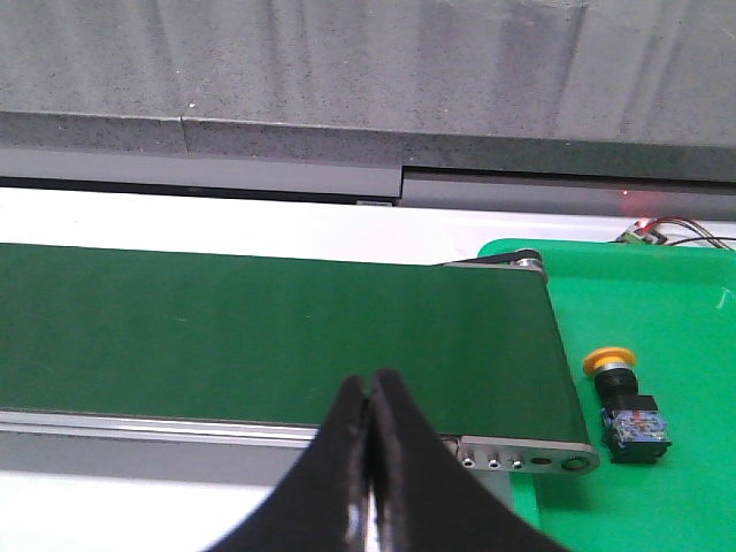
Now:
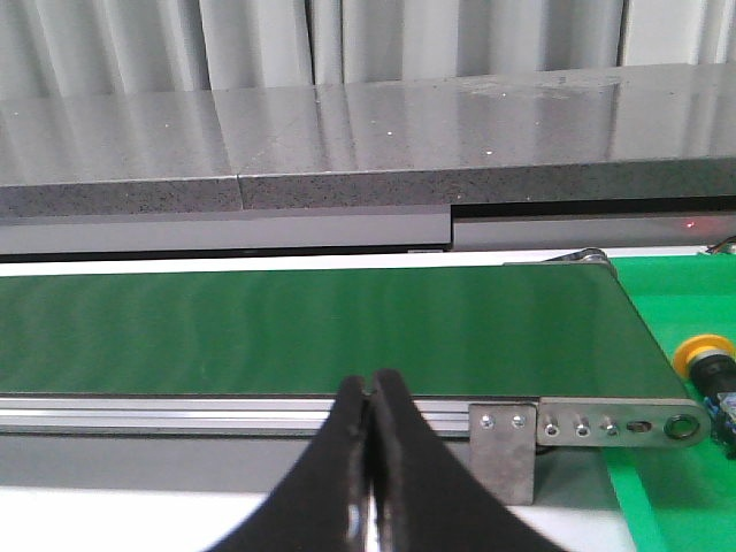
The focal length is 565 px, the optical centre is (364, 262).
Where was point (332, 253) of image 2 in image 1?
[281, 197]
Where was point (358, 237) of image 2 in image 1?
[307, 185]
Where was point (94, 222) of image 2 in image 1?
[24, 150]
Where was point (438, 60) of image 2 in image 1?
out of view
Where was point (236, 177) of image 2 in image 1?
[179, 119]
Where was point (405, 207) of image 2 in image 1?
[357, 161]
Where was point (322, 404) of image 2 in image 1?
[269, 432]
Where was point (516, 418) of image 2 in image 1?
hidden
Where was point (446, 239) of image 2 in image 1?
[396, 193]
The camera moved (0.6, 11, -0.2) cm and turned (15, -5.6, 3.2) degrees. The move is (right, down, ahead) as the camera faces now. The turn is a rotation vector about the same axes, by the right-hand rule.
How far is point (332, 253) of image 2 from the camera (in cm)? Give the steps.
In image 1: (281, 197)
Lens distortion: small
Corrected for the turn = (281, 197) rotated by (-15, 5.6, -3.2) degrees = (337, 349)
Parallax in y = 349 - 253 = 96 px
Pixels from centre = 349 - 262 = 87 px
Depth = (focal length * move down - pixels from centre * move ahead) / parallax = (565 * 11 - 87 * (-0.2)) / 96 = (6215 - (-17.4)) / 96 = 6232.4 / 96 = 64.9 cm
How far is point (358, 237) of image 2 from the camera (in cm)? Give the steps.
In image 1: (307, 185)
Lens distortion: small
Corrected for the turn = (307, 185) rotated by (-15, 5.6, -3.2) degrees = (363, 336)
Parallax in y = 336 - 237 = 99 px
Pixels from centre = 336 - 262 = 74 px
Depth = (focal length * move down - pixels from centre * move ahead) / parallax = (565 * 11 - 74 * (-0.2)) / 99 = (6215 - (-14.8)) / 99 = 6229.8 / 99 = 62.9 cm
